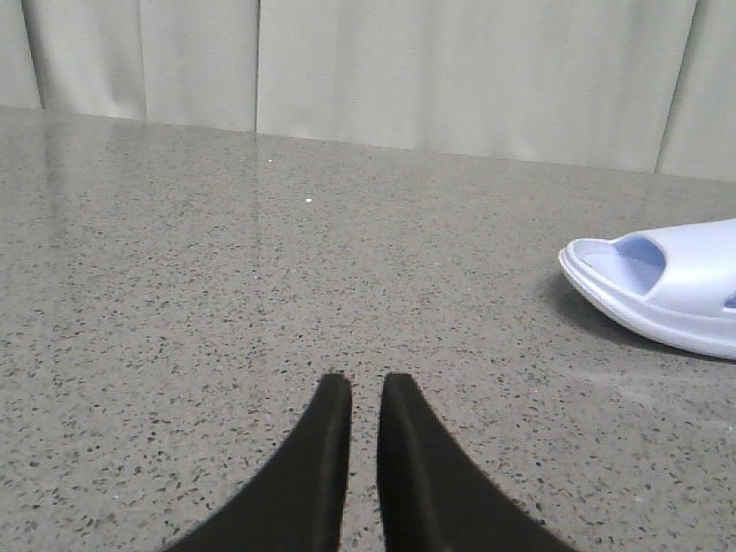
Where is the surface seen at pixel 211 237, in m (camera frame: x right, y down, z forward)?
(-0.104, -0.010, 0.373)

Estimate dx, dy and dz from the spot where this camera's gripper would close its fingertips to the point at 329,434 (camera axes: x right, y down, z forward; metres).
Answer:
(-0.006, -0.005, -0.029)

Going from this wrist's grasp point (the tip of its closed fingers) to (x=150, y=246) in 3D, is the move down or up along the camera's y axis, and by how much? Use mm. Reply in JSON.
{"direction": "up", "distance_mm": 37}

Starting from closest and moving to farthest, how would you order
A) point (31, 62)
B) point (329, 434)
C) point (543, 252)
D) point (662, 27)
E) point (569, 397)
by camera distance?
point (329, 434), point (569, 397), point (543, 252), point (662, 27), point (31, 62)

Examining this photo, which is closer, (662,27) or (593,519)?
(593,519)

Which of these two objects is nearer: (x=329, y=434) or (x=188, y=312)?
(x=329, y=434)

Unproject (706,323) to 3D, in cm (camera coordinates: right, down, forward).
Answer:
(16.8, 3.5, 28.5)

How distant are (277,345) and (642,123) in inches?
20.05

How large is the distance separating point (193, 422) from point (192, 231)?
0.604 ft

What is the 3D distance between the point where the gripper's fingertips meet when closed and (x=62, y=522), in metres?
0.122

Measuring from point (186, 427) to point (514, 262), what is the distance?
0.787 feet

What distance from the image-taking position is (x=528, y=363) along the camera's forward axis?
0.275 meters

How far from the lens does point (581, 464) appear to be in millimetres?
219

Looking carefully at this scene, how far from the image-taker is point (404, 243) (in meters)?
0.391

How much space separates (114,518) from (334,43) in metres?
0.504

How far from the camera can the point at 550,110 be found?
60.8 centimetres

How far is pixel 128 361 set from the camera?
0.249 meters

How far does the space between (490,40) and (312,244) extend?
0.338 meters

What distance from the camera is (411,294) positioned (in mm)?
325

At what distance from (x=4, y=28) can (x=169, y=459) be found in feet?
1.946

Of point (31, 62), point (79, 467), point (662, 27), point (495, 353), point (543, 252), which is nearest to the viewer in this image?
point (79, 467)

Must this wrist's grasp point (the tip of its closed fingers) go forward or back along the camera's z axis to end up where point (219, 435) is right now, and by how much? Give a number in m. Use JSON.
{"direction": "forward", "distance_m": 0.098}

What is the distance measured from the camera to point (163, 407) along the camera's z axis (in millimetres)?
226

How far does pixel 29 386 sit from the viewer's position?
23.0cm

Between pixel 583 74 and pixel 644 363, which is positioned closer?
pixel 644 363

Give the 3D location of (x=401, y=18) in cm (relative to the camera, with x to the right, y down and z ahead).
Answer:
(3.3, -23.6, 57.4)

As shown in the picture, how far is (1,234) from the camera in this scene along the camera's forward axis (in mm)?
349
